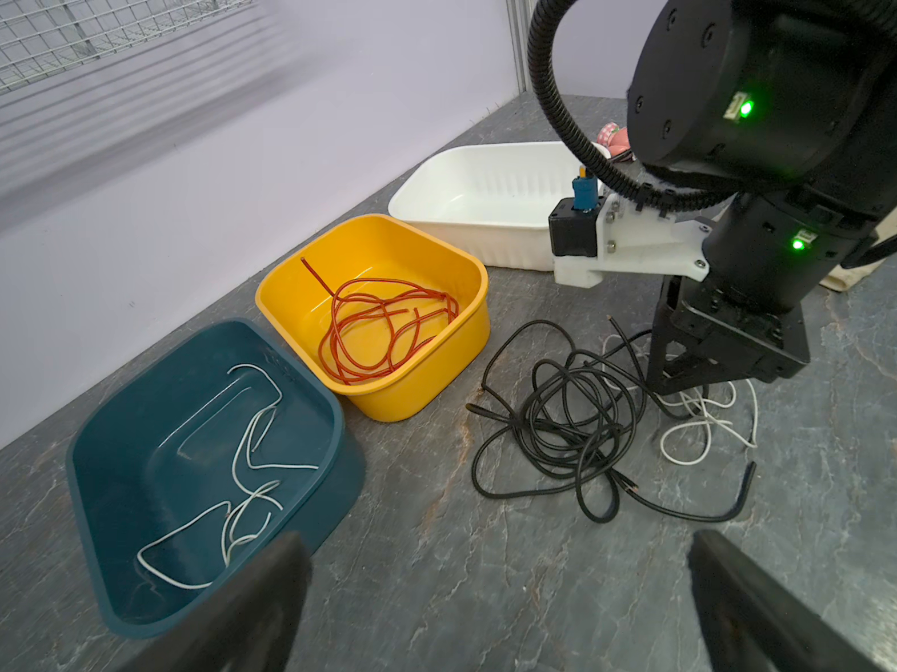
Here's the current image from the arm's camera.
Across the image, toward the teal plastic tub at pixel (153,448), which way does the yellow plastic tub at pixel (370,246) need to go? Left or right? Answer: Left.
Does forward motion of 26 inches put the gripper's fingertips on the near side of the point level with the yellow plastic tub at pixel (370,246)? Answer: No.
